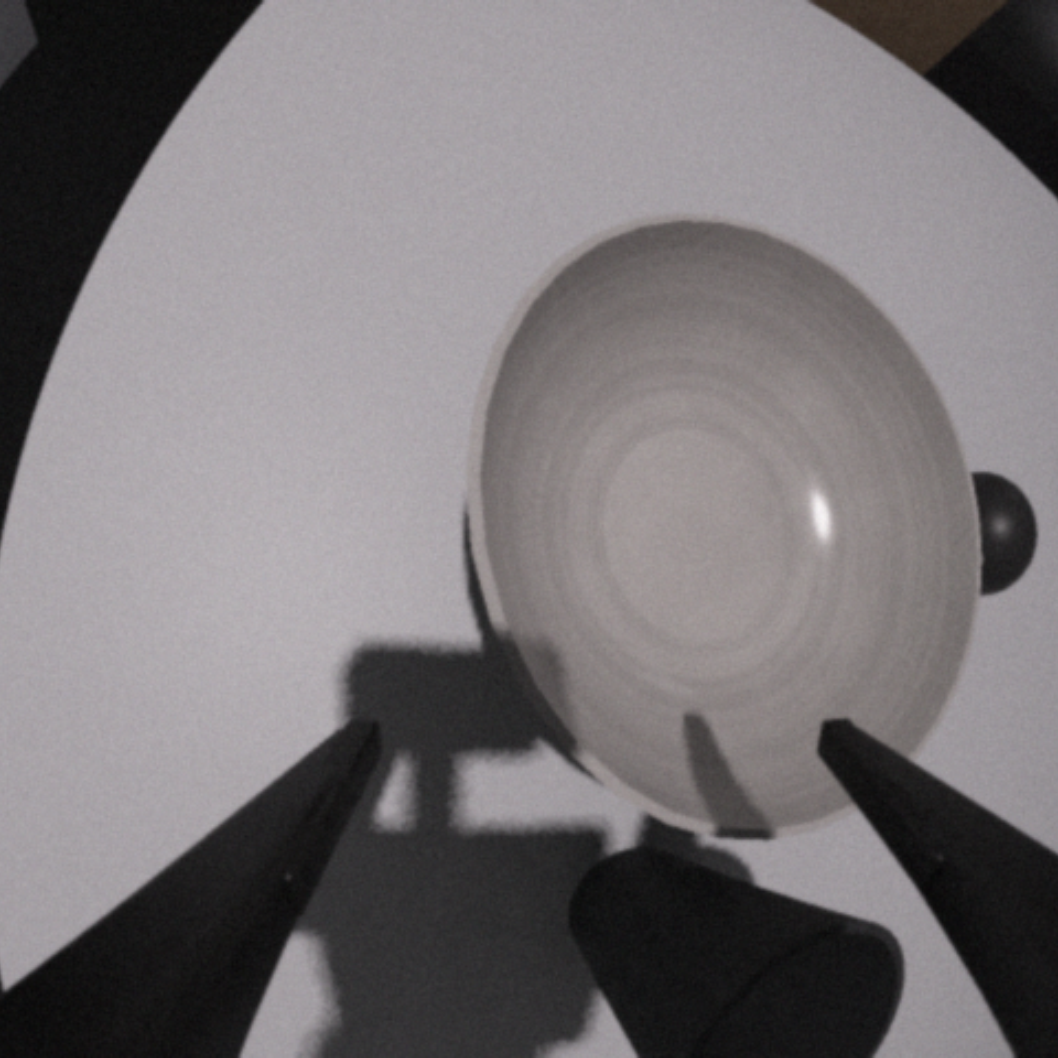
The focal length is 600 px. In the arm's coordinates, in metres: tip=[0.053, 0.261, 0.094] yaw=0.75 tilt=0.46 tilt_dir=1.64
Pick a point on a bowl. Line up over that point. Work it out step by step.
Bowl: pixel (719, 521)
Spot straight below the gripper: (562, 727)
Gap right in the image ≈ 0.076 m
Gap up in the image ≈ 0.060 m
Image right, in the arm's axes = (cos(yaw), sin(yaw)) = (cos(0.75), sin(0.75)) = (0.732, 0.682)
Image up, in the arm's axes = (-sin(yaw), cos(yaw)) = (-0.682, 0.732)
Move = gap right · image right + gap up · image up = 0.076 · (0.732, 0.682) + 0.060 · (-0.682, 0.732) = (0.015, 0.096) m
New position = tip + move = (0.053, 0.261) + (0.015, 0.096) = (0.068, 0.357) m
Distance to move = √(0.015² + 0.096²) = 0.097 m
Lined up to begin with (within 0.02 m)? 0.097 ≥ 0.02, so no
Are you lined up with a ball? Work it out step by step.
Ball: pixel (1003, 532)
Spot straight below the gripper: (562, 727)
Gap right in the image ≈ 0.193 m
Gap up in the image ≈ 0.056 m
Image right, in the arm's axes = (cos(yaw), sin(yaw)) = (cos(0.75), sin(0.75)) = (0.732, 0.682)
Image up, in the arm's axes = (-sin(yaw), cos(yaw)) = (-0.682, 0.732)
Move = gap right · image right + gap up · image up = 0.193 · (0.732, 0.682) + 0.056 · (-0.682, 0.732) = (0.103, 0.173) m
New position = tip + move = (0.053, 0.261) + (0.103, 0.173) = (0.156, 0.434) m
Distance to move = √(0.103² + 0.173²) = 0.201 m
Lined up (within 0.02 m)? 0.201 ≥ 0.02, so no
